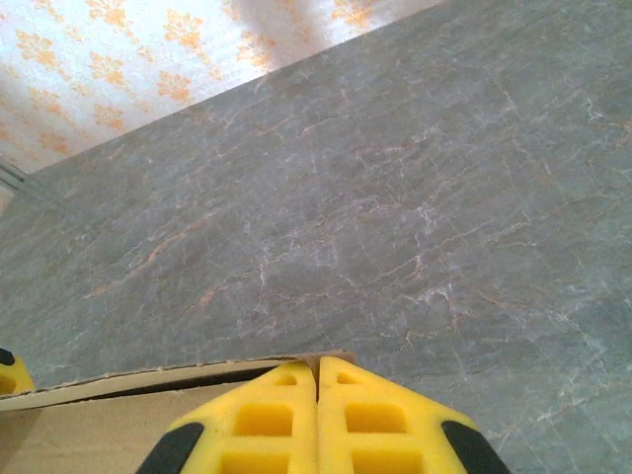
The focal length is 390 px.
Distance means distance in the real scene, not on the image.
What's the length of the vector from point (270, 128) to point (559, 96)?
around 298 millimetres
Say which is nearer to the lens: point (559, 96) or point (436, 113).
point (559, 96)
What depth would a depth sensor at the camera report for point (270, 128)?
around 464 millimetres
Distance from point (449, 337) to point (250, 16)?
around 447 millimetres
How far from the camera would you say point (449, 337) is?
around 244 millimetres
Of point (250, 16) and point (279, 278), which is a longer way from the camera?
point (250, 16)
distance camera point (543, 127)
around 297 millimetres
